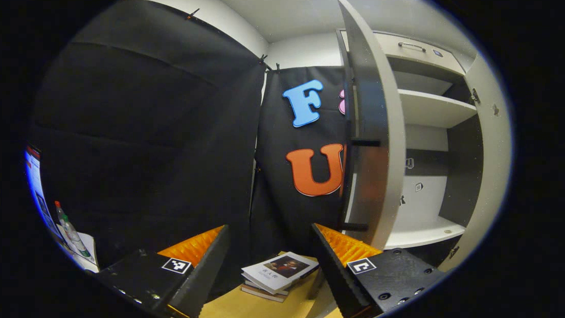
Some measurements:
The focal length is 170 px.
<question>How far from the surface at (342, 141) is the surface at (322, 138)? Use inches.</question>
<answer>4.9</answer>
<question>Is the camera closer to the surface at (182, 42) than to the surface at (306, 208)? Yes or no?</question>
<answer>Yes.</answer>
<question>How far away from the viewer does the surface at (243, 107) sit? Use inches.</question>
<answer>35.7</answer>
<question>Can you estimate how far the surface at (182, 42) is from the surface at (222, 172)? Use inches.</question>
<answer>30.8</answer>
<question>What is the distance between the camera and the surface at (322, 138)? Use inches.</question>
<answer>37.8</answer>
